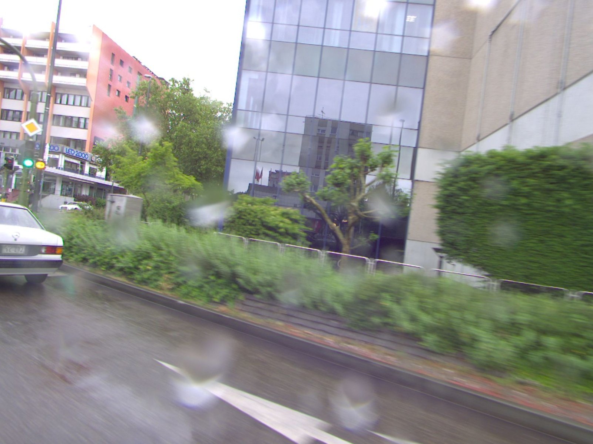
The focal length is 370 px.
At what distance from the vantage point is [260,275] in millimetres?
6212

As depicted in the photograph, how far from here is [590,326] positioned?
13.6 ft

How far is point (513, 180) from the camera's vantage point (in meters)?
8.18

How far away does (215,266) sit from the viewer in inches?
260

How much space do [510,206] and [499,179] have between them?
658mm

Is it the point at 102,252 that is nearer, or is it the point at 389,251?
the point at 102,252

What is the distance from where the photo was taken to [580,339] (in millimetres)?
4110

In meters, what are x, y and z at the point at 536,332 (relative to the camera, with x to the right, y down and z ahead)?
(2.89, 1.29, 4.32)

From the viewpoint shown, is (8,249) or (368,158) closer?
(8,249)

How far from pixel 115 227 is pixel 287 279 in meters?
5.30

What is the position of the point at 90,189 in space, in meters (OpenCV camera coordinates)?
(-36.55, -5.57, 65.83)

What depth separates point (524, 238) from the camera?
26.4ft

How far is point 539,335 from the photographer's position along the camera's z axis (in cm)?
435

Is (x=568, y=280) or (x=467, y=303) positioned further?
(x=568, y=280)

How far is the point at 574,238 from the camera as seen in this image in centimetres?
758

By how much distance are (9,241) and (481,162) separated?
30.7ft

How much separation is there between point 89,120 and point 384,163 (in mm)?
66430

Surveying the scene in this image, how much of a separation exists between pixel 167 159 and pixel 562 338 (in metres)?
16.1

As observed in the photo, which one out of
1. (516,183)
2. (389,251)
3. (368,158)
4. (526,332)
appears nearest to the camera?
(526,332)

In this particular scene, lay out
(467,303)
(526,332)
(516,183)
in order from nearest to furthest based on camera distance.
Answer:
(526,332) < (467,303) < (516,183)

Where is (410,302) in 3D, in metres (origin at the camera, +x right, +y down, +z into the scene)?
(1.64, 1.12, 5.23)

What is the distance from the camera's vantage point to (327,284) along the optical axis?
5.98 m

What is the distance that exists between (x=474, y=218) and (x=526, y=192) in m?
1.19
